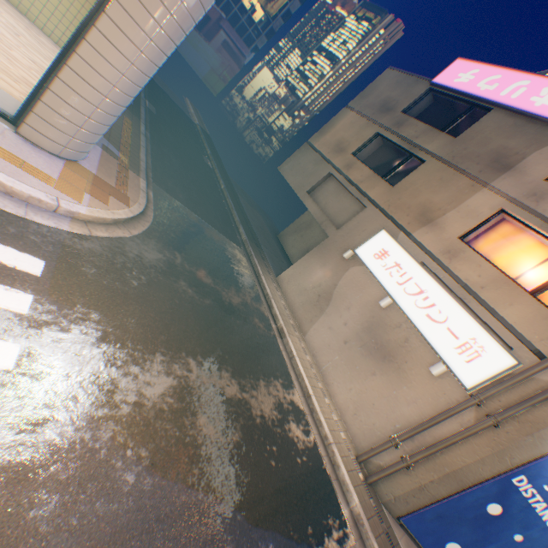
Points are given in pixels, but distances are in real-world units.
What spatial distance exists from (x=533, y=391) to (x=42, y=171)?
12181 mm

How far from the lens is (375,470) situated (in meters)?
8.13

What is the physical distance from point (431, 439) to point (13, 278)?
10.0m

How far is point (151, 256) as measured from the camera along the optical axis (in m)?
6.73

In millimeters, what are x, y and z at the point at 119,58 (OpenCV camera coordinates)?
(-2838, -3954, 5031)

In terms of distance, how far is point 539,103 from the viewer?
32.1ft

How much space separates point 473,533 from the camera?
24.1 ft

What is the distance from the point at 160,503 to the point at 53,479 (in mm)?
1326

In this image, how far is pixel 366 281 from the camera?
429 inches

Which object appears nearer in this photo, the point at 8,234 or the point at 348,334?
the point at 8,234

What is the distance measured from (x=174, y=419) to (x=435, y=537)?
845 cm

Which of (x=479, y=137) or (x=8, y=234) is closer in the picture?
(x=8, y=234)

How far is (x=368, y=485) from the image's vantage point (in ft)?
25.6

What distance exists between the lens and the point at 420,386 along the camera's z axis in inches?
330

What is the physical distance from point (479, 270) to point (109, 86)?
1099 cm

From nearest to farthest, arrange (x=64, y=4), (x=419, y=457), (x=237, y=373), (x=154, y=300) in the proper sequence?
1. (x=154, y=300)
2. (x=237, y=373)
3. (x=419, y=457)
4. (x=64, y=4)

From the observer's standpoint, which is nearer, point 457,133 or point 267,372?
point 267,372

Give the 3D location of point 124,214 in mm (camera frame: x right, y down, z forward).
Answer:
(-3555, -1416, 6520)

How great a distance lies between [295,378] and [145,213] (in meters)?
6.77

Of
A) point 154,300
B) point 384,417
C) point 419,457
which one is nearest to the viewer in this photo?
point 154,300

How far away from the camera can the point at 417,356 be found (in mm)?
8781

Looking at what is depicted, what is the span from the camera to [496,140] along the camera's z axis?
10.4 m

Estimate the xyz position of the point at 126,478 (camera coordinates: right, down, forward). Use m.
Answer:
(-1.81, 2.50, 3.35)
